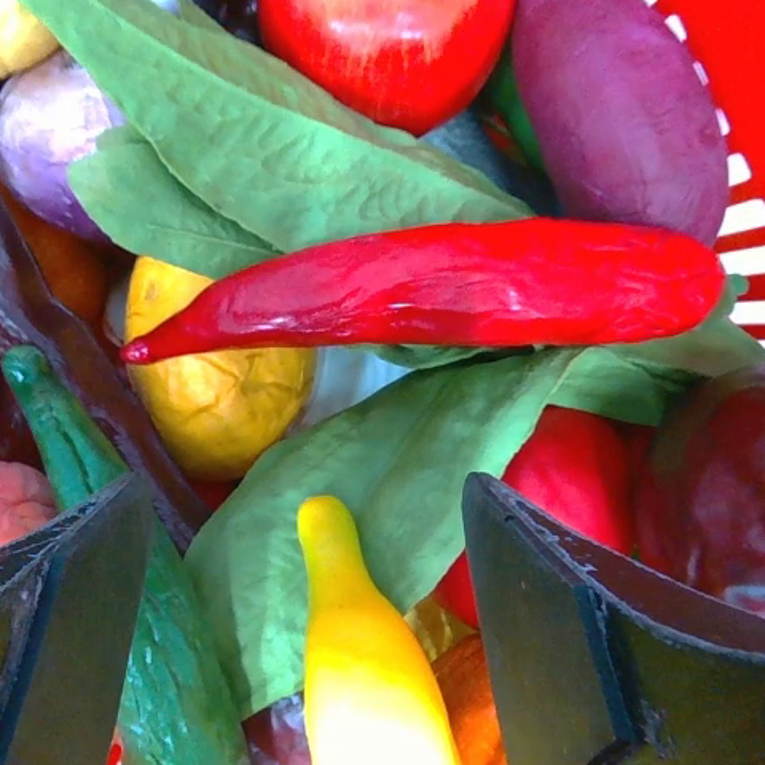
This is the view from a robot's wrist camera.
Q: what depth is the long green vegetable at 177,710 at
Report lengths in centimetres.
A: Depth: 16.8 cm.
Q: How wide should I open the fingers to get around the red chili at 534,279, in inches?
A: The red chili at 534,279: about 1.1 in.
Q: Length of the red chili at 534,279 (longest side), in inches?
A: Best guess, 5.4 in.
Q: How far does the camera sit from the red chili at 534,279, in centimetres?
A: Close to 16.2 cm.
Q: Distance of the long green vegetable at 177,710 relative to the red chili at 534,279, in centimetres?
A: My estimate is 13.5 cm.
